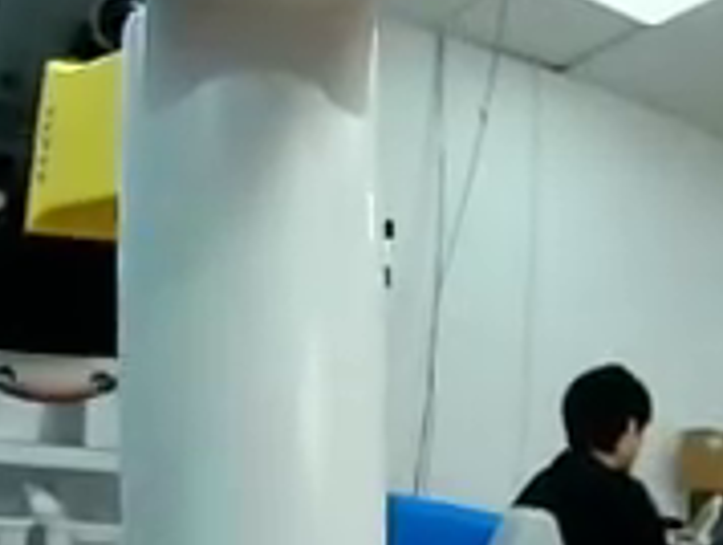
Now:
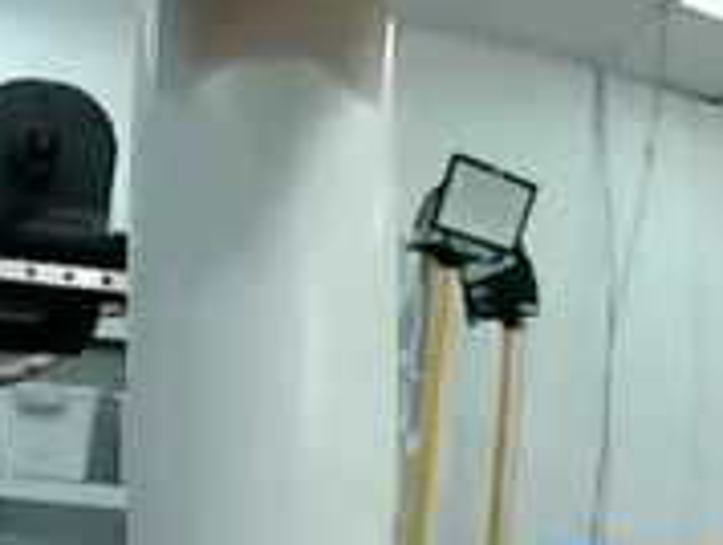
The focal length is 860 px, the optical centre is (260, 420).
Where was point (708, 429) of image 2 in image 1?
[536, 386]
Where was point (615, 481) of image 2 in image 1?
[438, 435]
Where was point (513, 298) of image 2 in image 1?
hidden
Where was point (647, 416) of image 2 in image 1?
[474, 373]
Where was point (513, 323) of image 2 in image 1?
hidden
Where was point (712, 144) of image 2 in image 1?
[553, 111]
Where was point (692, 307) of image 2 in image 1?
[523, 268]
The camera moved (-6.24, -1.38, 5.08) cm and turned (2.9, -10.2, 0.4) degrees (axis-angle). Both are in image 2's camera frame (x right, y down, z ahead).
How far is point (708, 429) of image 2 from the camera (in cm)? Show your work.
Same point in image 1: (536, 386)
Lens distortion: too large to triangulate
Depth ≈ 286.7 cm
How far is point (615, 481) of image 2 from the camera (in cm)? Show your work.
Same point in image 1: (438, 435)
Lens distortion: too large to triangulate
Depth ≈ 279.5 cm
